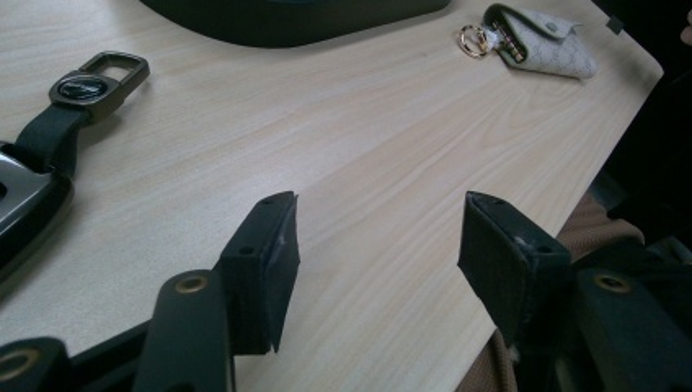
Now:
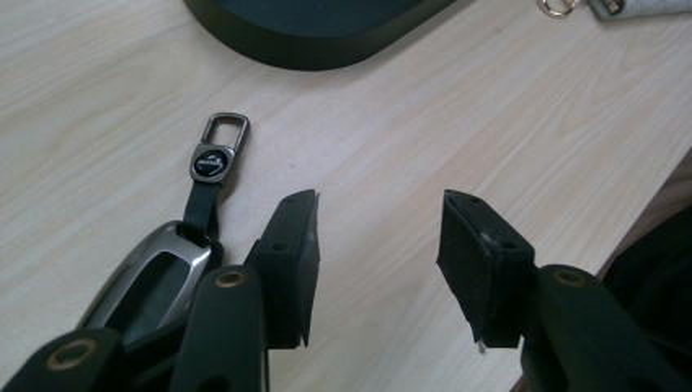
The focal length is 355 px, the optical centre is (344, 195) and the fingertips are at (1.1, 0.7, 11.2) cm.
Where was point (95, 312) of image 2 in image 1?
out of view
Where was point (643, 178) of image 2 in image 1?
[560, 197]
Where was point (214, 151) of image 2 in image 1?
[93, 78]
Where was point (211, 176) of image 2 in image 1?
[77, 99]
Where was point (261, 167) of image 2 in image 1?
[155, 117]
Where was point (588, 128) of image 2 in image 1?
[507, 146]
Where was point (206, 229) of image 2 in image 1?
[50, 156]
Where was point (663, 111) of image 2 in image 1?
[568, 146]
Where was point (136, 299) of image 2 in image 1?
out of view
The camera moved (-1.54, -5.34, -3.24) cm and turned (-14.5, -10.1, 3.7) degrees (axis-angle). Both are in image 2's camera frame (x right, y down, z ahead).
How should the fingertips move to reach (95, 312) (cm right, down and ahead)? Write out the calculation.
Same point in image 1: out of view, so can't triangulate
Estimated depth: about 14.0 cm
Right of the camera: about -10.0 cm
Down from the camera: about 4.7 cm
From the fingertips = (right, down, depth) - fingertips = (-10.0, 4.7, 14.0) - (1.1, 0.7, 11.2) = (-11.1, 4.0, 2.8) cm
Between the fingers? no
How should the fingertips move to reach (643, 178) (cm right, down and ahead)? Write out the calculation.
Same point in image 1: (560, 197)
Lens distortion: small
Without the rotation = (560, 197) rotated by (14.5, 10.1, -3.7) degrees = (665, 80)
Shift in y = 80 - 178 = -98 px
Pixels from centre = 80 - 195 = -115 px
Depth = (focal length * move down - pixels from centre * move ahead) / shift = (355 * (-5.34) - (-115) * (-3.24)) / (-98) = (-1895.7 - 372.6) / (-98) = -2268.3 / (-98) = 23.1 cm
Right of the camera: about 19.7 cm
Down from the camera: about -1.1 cm
From the fingertips = (right, down, depth) - fingertips = (19.7, -1.1, 23.1) - (1.1, 0.7, 11.2) = (18.6, -1.8, 11.9) cm
Between the fingers? no
